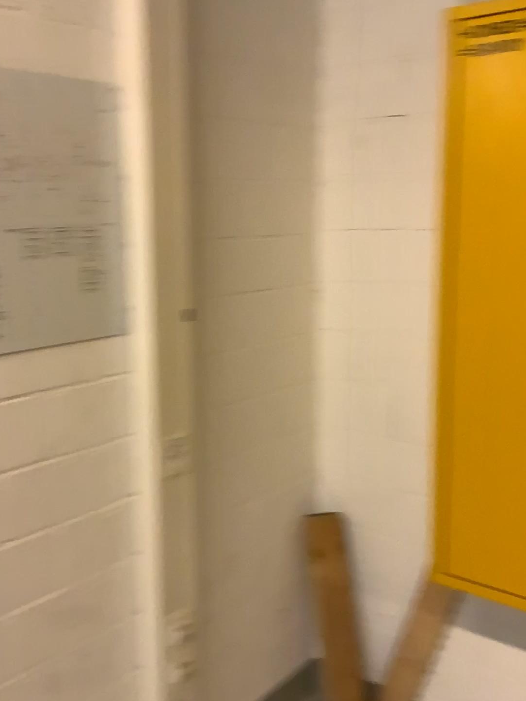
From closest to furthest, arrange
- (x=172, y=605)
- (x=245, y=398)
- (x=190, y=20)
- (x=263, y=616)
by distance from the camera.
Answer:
(x=190, y=20) < (x=172, y=605) < (x=245, y=398) < (x=263, y=616)

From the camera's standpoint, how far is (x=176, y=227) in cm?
194

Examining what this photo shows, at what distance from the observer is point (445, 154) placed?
1656mm

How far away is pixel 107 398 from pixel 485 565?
930 millimetres

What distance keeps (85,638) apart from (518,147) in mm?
1451

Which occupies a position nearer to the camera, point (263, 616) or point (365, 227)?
point (365, 227)

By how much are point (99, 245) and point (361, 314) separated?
32.1 inches

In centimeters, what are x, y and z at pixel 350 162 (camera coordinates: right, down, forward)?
(24, -52, 215)

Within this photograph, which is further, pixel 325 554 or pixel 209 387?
pixel 325 554

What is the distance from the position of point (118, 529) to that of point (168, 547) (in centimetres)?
23

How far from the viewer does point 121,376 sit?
1.79 metres

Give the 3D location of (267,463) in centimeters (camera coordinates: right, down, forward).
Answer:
(1, 34, 237)

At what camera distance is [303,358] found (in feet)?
7.72

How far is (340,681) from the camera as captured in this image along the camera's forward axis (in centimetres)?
234

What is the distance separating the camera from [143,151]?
68.1 inches

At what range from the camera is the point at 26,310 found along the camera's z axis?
160 cm

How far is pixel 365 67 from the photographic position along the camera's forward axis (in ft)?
6.81

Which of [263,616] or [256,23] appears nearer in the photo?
[256,23]

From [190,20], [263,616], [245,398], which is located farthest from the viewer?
[263,616]

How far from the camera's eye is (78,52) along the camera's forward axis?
1623mm

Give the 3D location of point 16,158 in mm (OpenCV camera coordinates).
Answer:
(-494, -385, 1536)

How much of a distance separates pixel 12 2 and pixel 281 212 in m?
1.00

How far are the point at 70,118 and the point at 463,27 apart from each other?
0.84m
